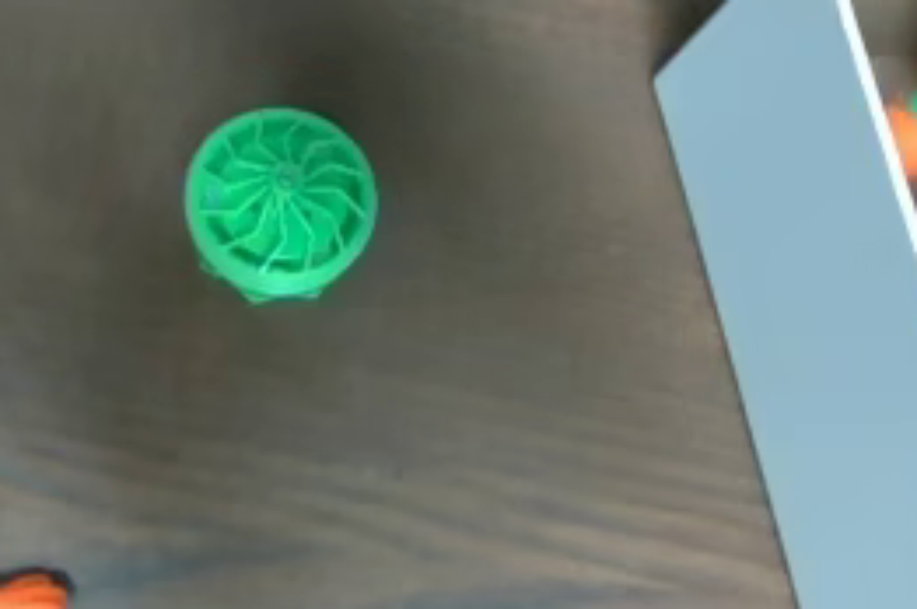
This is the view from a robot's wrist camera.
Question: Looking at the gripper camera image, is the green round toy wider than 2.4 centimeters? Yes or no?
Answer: Yes

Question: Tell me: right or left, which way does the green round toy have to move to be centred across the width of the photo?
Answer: Right

